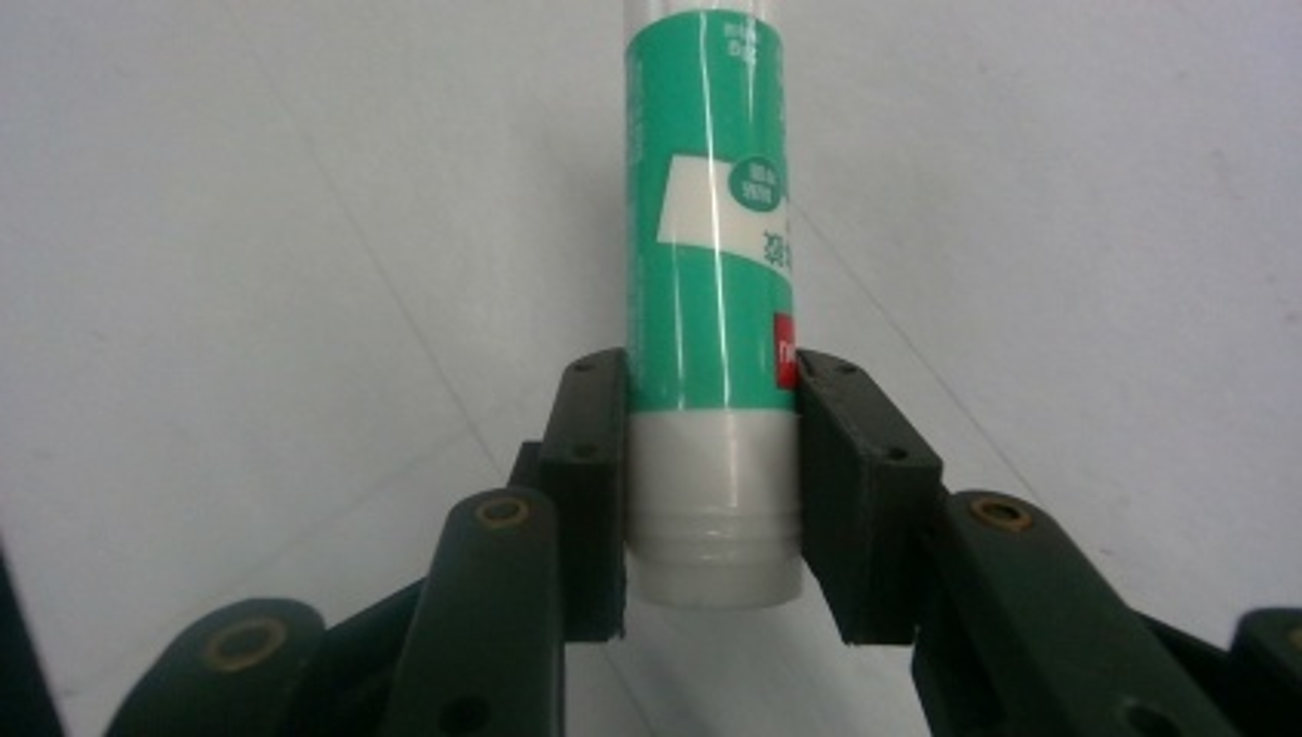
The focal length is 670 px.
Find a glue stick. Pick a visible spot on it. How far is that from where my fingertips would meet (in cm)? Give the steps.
Where the fingertips would meet: pixel (702, 406), depth ≈ 11.2 cm
Glue stick: pixel (710, 330), depth ≈ 8.0 cm
Forward = object depth - fingertip depth = 8.0 - 11.2 = -3.2 cm
Right of the fingertips ≈ -0.2 cm
Down from the fingertips ≈ -1.1 cm
Distance = sqrt(forward^2 + right^2 + down^2) = sqrt((-3.2)^2 + (-0.2)^2 + (-1.1)^2) = 3.4 cm
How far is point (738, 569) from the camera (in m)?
0.077
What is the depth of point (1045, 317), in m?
0.151
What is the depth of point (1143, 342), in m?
0.148
